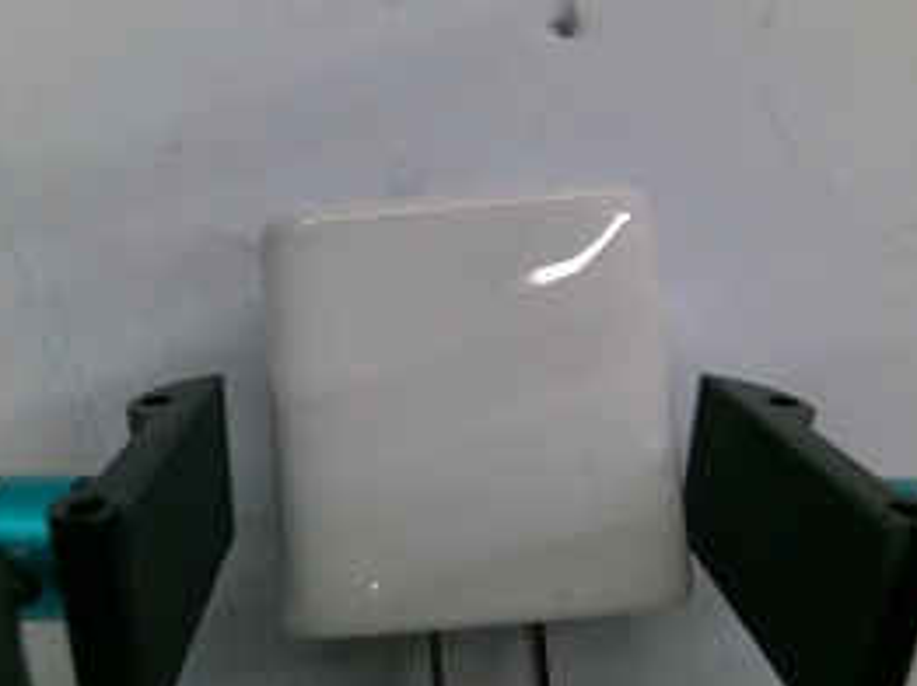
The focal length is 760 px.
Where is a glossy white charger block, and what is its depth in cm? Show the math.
Position in the image: (477, 421)
Endpoints: (460, 203), (489, 625)
Apparent size = sqrt((489 - 460)^2 + (625 - 203)^2) = 423 px
Physical size ≈ 4.8 cm
Depth = focal length * physical size / apparent size = 760 * 4.8 / 423 = 8.6 cm
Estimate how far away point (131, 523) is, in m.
0.066
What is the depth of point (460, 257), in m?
0.087
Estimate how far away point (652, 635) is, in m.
0.108
